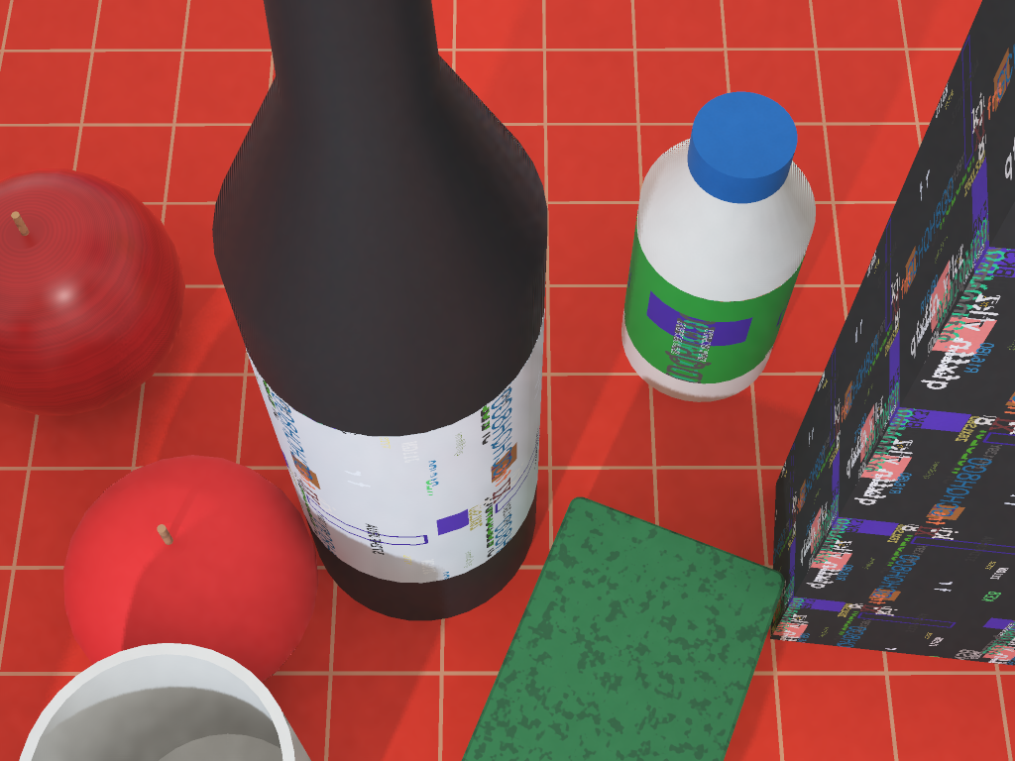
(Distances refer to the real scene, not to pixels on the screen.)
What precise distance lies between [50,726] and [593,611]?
0.160m

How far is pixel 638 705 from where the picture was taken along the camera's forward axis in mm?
436

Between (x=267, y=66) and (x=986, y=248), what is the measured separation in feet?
1.256

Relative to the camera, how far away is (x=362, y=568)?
44.9 cm

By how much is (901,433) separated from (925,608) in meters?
0.124

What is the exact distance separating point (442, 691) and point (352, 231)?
22.3 centimetres

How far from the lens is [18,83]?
1.911 feet

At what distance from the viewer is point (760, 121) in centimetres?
42.5

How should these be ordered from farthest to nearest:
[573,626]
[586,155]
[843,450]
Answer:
[586,155], [573,626], [843,450]

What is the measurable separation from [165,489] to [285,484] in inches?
3.04

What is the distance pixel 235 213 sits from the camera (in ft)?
1.041

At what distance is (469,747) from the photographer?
431 mm

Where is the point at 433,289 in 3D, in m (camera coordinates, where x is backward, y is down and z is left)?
(-0.309, -0.019, 0.015)

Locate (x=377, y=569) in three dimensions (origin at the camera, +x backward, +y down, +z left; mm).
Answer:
(-444, 56, 39)

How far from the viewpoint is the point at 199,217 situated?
1.822 ft

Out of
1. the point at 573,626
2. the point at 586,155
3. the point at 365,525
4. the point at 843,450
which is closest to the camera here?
the point at 843,450

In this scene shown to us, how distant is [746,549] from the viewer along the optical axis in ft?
1.632

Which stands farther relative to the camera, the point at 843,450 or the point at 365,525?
the point at 365,525

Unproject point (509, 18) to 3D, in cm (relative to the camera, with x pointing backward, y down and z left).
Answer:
(-59.6, -14.6, -0.1)

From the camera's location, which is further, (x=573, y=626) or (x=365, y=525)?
(x=573, y=626)

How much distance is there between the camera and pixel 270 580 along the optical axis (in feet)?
1.415

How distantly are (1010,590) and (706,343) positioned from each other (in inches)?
4.84

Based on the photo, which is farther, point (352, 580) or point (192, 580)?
point (352, 580)
